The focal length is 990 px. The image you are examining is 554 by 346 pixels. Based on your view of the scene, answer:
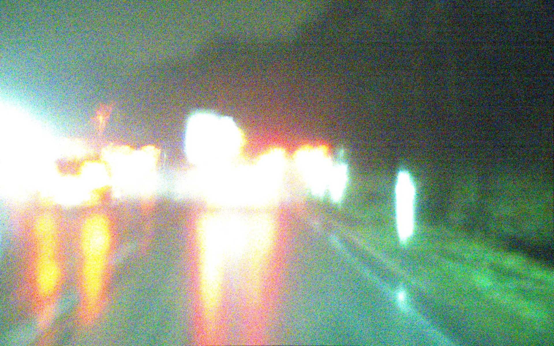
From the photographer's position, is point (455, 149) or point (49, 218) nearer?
point (49, 218)

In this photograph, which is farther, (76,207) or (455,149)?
(455,149)

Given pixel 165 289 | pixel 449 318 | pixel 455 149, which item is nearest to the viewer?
pixel 449 318

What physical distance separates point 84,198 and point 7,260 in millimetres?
8988

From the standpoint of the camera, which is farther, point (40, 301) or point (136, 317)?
point (40, 301)

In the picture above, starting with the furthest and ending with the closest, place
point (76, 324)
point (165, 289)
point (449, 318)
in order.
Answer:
point (165, 289) > point (449, 318) > point (76, 324)

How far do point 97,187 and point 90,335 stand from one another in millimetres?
14890

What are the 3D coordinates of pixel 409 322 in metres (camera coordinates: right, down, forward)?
(1.25, 1.42, 9.22)

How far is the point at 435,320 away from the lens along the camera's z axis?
9.41 meters

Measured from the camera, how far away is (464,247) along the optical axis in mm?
14821

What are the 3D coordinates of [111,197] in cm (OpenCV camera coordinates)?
(-380, 66, 2292)

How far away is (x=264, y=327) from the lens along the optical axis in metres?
8.59

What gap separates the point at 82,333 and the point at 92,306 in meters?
1.14

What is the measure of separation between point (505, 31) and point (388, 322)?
4244 centimetres

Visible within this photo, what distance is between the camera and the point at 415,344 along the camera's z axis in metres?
8.02

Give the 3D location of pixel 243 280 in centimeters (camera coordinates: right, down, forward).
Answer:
(-76, 263, 2370)

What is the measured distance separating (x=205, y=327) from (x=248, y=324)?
407mm

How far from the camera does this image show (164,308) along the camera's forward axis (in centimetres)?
959

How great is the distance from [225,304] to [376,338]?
189 cm

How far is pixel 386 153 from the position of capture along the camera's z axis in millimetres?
41383

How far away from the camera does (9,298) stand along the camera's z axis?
10025mm

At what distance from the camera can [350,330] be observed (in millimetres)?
8585

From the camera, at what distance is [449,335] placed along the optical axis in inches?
337
